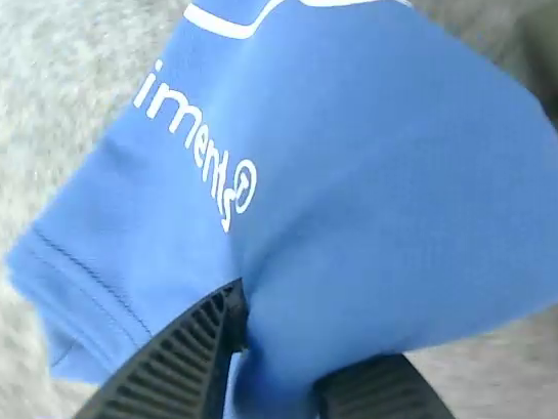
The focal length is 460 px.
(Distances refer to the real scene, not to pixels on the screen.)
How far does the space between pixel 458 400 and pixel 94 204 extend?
0.588 ft

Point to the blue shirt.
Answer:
[379,178]

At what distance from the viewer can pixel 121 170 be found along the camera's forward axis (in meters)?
0.195

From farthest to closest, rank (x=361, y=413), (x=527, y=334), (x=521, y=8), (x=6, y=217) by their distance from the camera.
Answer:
(x=6, y=217) > (x=527, y=334) > (x=521, y=8) > (x=361, y=413)

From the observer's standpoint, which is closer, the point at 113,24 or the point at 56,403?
the point at 113,24

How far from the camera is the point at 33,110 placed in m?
0.209

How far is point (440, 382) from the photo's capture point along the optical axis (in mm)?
200

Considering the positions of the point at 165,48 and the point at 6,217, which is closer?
the point at 165,48

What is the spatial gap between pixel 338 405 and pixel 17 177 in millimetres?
190

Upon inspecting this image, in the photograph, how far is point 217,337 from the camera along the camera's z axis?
0.105 metres

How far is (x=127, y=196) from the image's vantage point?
0.195m

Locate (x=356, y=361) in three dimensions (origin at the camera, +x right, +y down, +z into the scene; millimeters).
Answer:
(17, 34, 101)

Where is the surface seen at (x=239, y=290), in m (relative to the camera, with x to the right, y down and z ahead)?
(-0.011, 0.022, 0.127)

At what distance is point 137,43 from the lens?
7.67 inches

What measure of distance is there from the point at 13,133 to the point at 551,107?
0.223 meters

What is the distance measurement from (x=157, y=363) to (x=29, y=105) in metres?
0.160

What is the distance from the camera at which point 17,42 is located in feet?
0.669

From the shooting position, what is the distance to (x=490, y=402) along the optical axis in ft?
0.649
